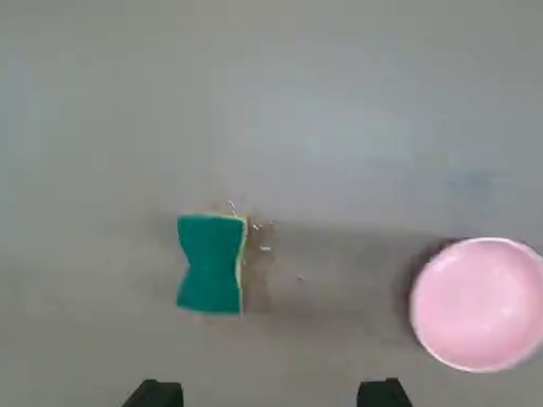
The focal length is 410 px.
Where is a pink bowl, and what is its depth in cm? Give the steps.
Pixel: (485, 304)
Endpoints: (484, 237), (484, 371)
Size in pixels = 371 − 237 = 134 px
True size ≈ 13.4 cm
Depth = focal length × true size / size in pixels = 410 × 13.4 / 134 = 41.0 cm
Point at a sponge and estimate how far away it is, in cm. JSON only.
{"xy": [211, 264], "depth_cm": 42.0}
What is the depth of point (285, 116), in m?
0.413
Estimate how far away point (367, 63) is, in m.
0.400
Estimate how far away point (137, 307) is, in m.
0.460
